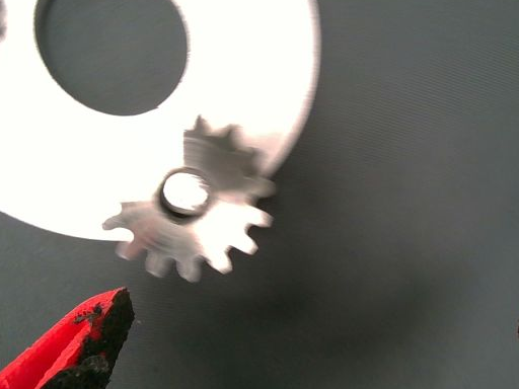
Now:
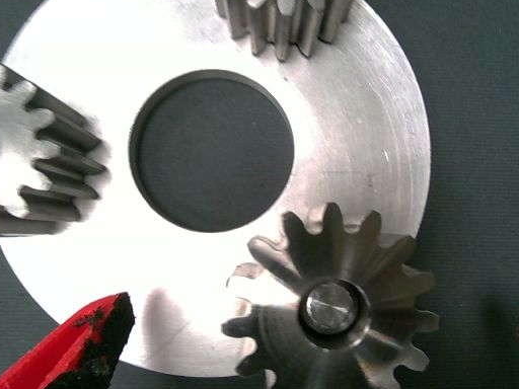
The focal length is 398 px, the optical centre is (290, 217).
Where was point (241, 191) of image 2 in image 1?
[141, 82]
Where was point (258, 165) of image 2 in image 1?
[160, 61]
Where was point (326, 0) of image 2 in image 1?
out of view
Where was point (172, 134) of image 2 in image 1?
[80, 14]
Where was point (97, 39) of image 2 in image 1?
out of view
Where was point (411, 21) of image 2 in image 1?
out of view
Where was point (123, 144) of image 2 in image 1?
[27, 14]
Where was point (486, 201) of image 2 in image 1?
[350, 128]
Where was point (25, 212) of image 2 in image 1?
out of view
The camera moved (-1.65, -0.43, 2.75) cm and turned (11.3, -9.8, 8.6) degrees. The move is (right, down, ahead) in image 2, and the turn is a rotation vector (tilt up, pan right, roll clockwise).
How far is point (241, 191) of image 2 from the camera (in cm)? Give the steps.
Same point in image 1: (141, 82)
Lens distortion: small
With the camera's turn undone = (141, 82) rotated by (-11.3, 9.8, -8.6) degrees = (208, 186)
Disparity in x = 208 - 241 = -33 px
Pixels from centre = 208 - 290 = -82 px
Depth = (focal length * move right - pixels from centre * move ahead) / disparity = (398 * (-1.65) - (-82) * 2.75) / (-33) = (-656.7 - (-225.5)) / (-33) = -431.2 / (-33) = 13.1 cm
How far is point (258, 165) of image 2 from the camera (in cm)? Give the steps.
Same point in image 1: (160, 61)
Lens distortion: small
With the camera's turn undone = (160, 61) rotated by (-11.3, 9.8, -8.6) degrees = (222, 165)
Disparity in x = 222 - 258 = -36 px
Pixels from centre = 222 - 290 = -68 px
Depth = (focal length * move right - pixels from centre * move ahead) / disparity = (398 * (-1.65) - (-68) * 2.75) / (-36) = (-656.7 - (-187)) / (-36) = -469.7 / (-36) = 13.0 cm
